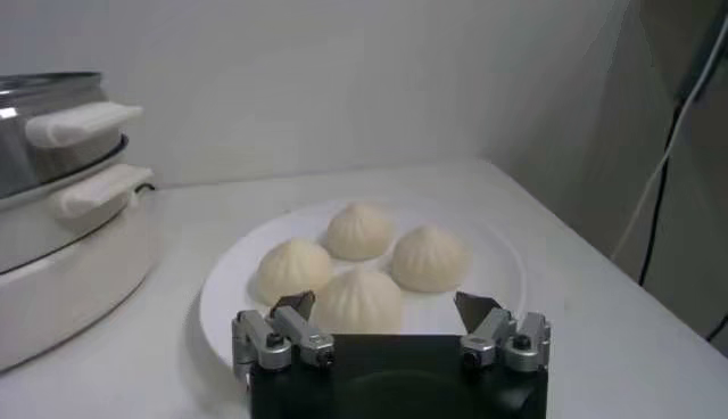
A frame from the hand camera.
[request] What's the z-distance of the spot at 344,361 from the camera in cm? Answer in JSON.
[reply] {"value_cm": 14.9}
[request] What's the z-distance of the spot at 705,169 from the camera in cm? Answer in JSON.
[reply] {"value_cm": 77.6}
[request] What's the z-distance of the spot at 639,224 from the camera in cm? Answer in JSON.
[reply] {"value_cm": 80.7}
